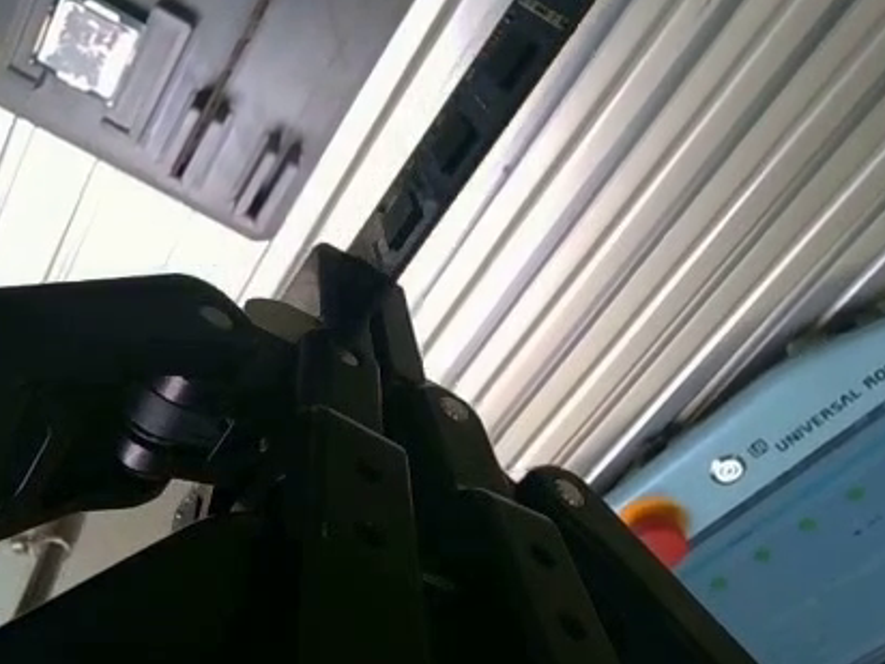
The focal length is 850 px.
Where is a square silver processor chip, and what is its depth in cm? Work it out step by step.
Pixel: (89, 44)
Edges: (45, 23), (130, 65)
Apparent size = √((130 - 45)² + (65 - 23)²) = 95 px
Physical size ≈ 3.7 cm
Distance = focal length × physical size / apparent size = 850 × 3.7 / 95 = 33.1 cm
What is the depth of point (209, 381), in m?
0.10
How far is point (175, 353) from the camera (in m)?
0.10
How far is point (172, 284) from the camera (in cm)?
11.3
